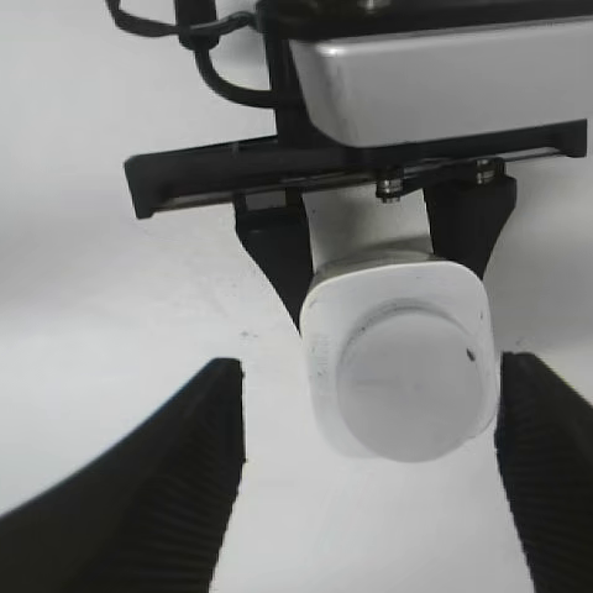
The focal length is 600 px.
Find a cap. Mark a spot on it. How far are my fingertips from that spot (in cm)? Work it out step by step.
Where the fingertips would meet: pixel (373, 401), depth ≈ 12.1 cm
Cap: pixel (405, 381), depth ≈ 14.7 cm
Forward = object depth - fingertip depth = 14.7 - 12.1 = 2.6 cm
Right of the fingertips ≈ 0.7 cm
Down from the fingertips ≈ 0.1 cm
Total distance = √(forward² + right² + down²) = √(2.6² + 0.7² + 0.1²) = 2.7 cm
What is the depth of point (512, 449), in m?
0.11
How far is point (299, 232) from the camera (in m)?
0.19
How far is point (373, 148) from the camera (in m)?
0.17
